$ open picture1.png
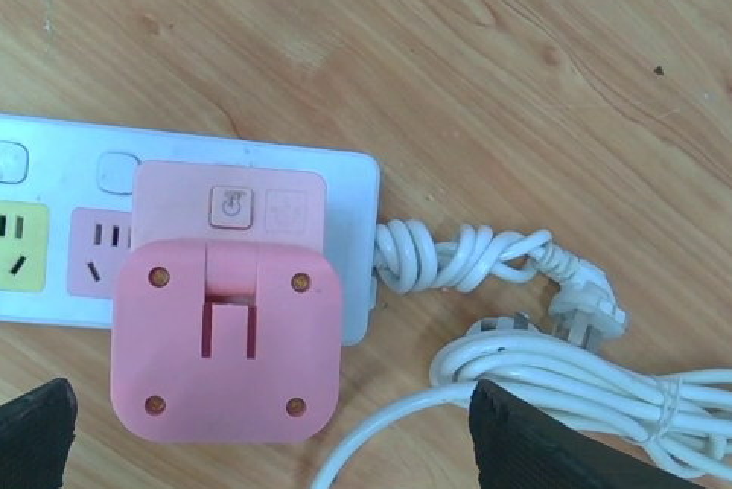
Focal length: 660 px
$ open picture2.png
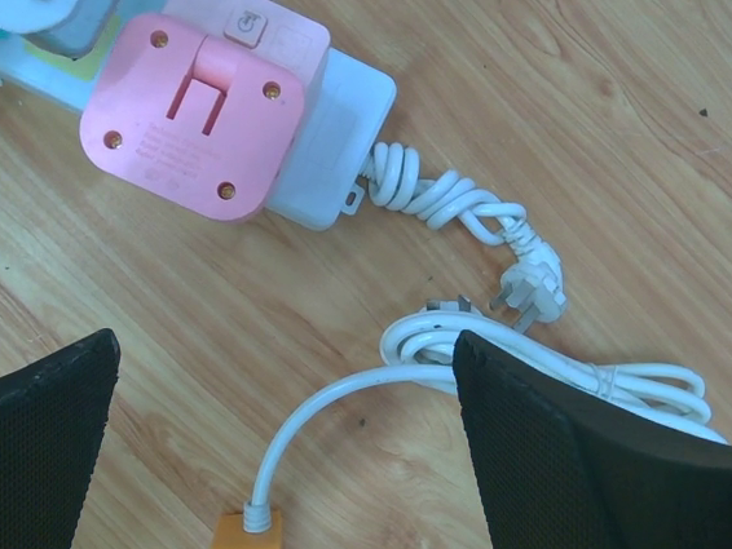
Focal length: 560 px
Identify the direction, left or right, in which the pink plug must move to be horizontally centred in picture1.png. Right
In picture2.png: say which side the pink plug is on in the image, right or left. Left
